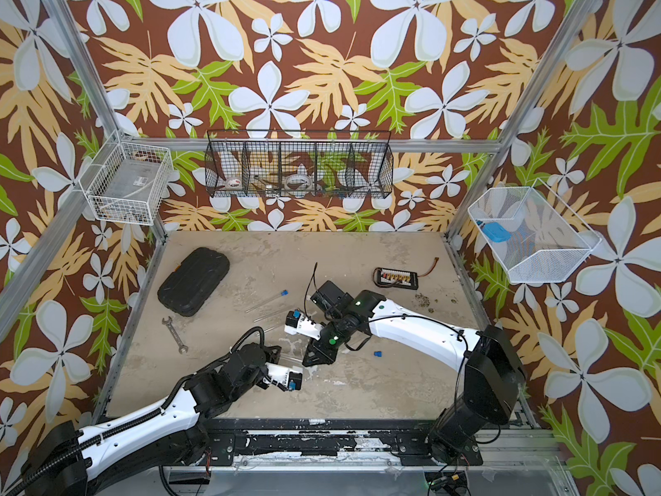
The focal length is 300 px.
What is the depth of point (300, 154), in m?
0.956
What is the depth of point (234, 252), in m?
1.176
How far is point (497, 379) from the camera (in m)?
0.449
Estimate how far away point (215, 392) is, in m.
0.592
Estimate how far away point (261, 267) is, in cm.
112.6
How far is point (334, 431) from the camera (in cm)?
78.6
